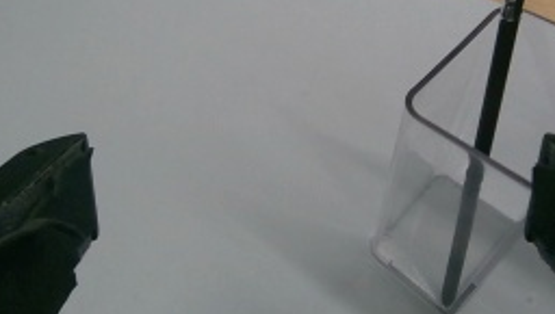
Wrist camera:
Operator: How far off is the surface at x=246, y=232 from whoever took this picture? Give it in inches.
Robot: roughly 8.8 inches
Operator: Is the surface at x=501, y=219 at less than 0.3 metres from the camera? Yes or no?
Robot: yes
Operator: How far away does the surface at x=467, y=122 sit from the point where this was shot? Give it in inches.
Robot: roughly 7.7 inches
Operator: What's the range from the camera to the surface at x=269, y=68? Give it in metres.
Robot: roughly 0.284 metres
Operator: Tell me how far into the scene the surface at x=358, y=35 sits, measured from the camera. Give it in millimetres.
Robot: roughly 296 millimetres
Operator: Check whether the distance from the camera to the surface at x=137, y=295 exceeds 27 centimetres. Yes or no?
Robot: no
